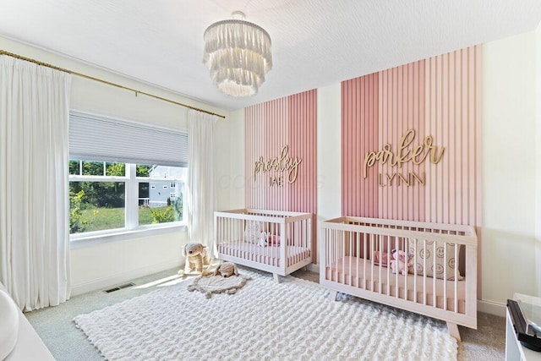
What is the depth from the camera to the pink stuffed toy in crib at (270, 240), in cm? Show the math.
Edge pixels: (258, 239), (280, 239)
Actual size across the line of sight ≈ 28.3 cm
Size in pixels = 280 − 258 = 22 px
Focal length ≈ 260 px
Depth = focal length × actual size / size in pixels = 260 × 28.3 / 22 = 334.5 cm
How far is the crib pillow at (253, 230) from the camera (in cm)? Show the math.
Edge pixels: (253, 220), (253, 243)
Actual size across the line of sight ≈ 30.0 cm
Size in pixels = 243 − 220 = 23 px
Depth = focal length × actual size / size in pixels = 260 × 30.0 / 23 = 339.1 cm
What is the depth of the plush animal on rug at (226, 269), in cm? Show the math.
Edge pixels: (213, 272), (237, 269)
Actual size across the line of sight ≈ 28.9 cm
Size in pixels = √((237 − 213)² + (272 − 269)²) = 24 px
Depth = focal length × actual size / size in pixels = 260 × 28.9 / 24 = 313.1 cm
